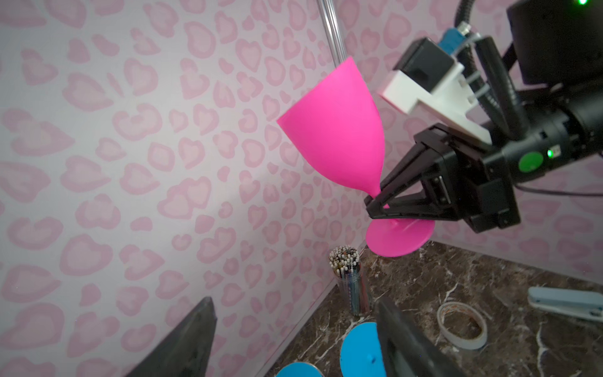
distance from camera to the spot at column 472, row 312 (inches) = 20
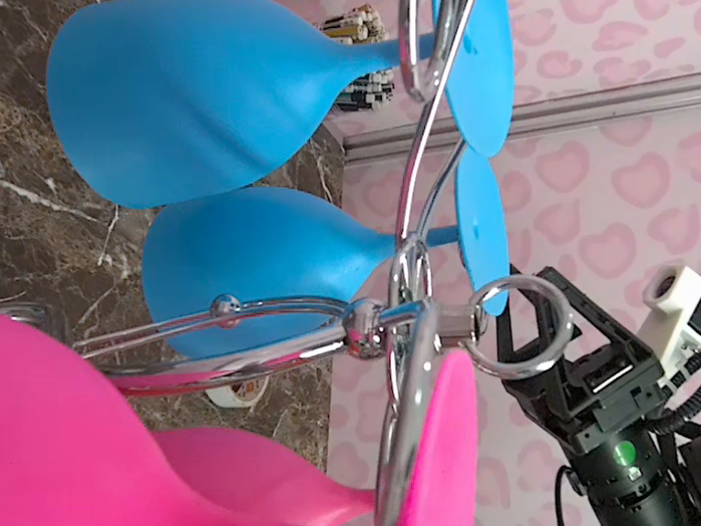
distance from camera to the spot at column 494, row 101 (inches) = 10
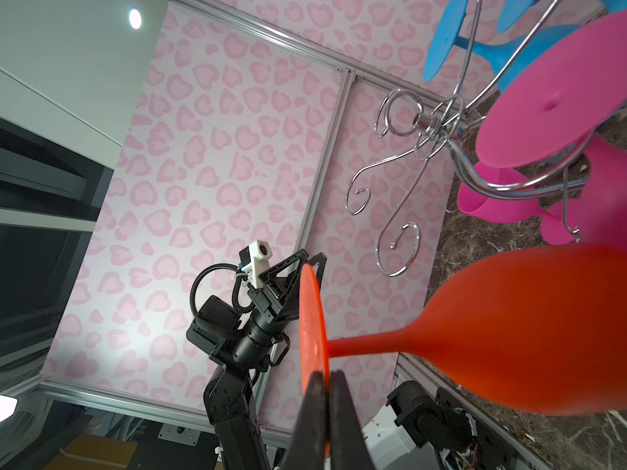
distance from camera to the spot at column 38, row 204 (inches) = 94
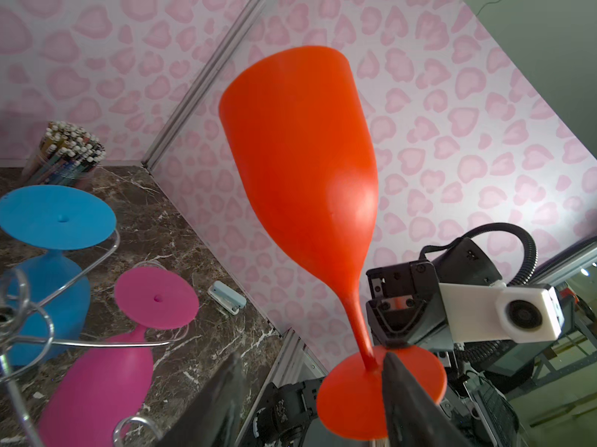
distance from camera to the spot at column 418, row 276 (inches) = 9
